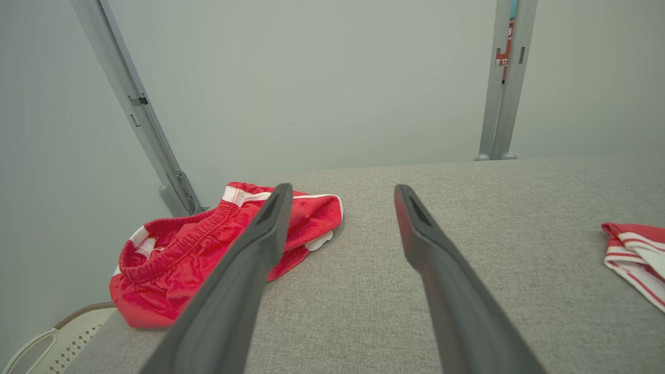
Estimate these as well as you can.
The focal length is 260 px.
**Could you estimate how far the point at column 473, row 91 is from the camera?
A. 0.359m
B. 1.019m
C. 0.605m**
C

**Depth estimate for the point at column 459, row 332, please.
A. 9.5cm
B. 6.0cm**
B

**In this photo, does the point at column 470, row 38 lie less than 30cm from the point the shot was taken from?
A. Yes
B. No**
B

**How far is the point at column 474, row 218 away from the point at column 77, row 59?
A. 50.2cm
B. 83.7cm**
B

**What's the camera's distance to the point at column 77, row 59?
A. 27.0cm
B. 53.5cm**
B

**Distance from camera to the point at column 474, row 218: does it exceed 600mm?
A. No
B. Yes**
A

